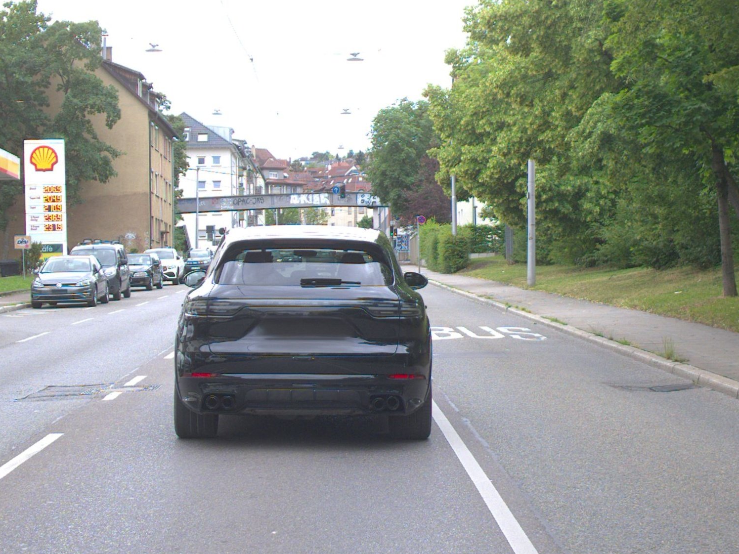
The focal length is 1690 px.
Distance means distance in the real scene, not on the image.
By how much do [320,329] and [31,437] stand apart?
114 inches

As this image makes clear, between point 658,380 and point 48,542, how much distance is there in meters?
11.8

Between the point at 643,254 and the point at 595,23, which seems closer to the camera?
the point at 595,23

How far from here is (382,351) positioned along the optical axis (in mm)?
11771

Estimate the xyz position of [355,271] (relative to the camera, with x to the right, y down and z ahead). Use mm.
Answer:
(-101, -38, 12170)

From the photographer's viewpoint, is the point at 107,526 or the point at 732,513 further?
the point at 732,513

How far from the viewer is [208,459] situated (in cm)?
1200

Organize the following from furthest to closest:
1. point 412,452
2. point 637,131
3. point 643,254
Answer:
point 643,254 > point 637,131 > point 412,452

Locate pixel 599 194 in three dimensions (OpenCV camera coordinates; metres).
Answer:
(7.46, -2.64, 54.97)

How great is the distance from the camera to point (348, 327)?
11930 mm

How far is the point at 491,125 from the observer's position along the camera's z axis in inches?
2318

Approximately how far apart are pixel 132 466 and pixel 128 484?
2.36 feet

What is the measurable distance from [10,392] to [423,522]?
9533 mm

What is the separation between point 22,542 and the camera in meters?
8.65

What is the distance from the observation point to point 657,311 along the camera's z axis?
1298 inches

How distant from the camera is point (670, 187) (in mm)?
41481

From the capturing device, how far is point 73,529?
9063 millimetres

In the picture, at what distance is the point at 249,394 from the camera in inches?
469

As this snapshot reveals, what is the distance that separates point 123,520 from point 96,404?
6.88 meters

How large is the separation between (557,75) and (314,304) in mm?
36237

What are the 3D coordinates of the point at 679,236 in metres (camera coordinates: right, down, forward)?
(8.32, -1.07, 45.50)

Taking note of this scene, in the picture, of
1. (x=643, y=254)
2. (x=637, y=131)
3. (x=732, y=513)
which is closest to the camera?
(x=732, y=513)
